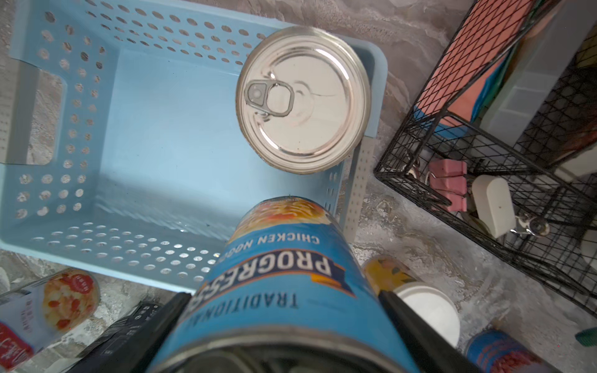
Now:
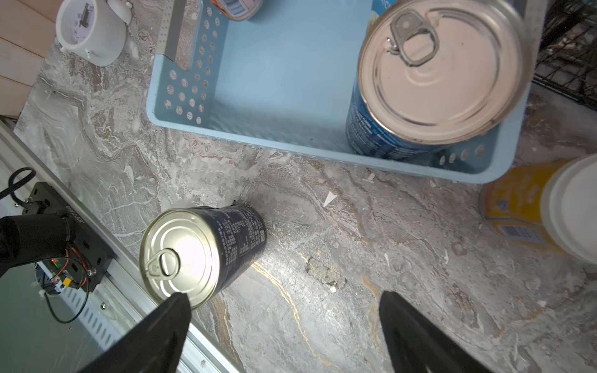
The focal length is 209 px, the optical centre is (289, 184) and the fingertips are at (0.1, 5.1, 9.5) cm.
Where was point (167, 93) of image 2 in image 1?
[18, 203]
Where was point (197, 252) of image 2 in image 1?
out of view
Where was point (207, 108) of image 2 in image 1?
[89, 189]
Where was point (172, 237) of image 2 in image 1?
out of view
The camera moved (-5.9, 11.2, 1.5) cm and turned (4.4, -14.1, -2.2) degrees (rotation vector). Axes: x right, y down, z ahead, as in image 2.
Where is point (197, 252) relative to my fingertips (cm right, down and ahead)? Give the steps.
Same point in image 1: out of view, so can't triangulate
Depth ≈ 16.2 cm
Right of the camera ≈ -7.0 cm
Down from the camera ≈ 4.9 cm
Offset = (right, down, depth) − fingertips = (-7.0, 4.9, 16.2) − (0.1, 5.1, 9.5) = (-7.1, -0.2, 6.7) cm
Would the fingertips close on that exact spot? no
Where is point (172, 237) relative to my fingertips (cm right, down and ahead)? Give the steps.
Same point in image 1: out of view, so can't triangulate
Depth ≈ 16.8 cm
Right of the camera ≈ -9.3 cm
Down from the camera ≈ 4.0 cm
Offset = (right, down, depth) − fingertips = (-9.3, 4.0, 16.8) − (0.1, 5.1, 9.5) = (-9.4, -1.1, 7.3) cm
Would the fingertips close on that exact spot? no
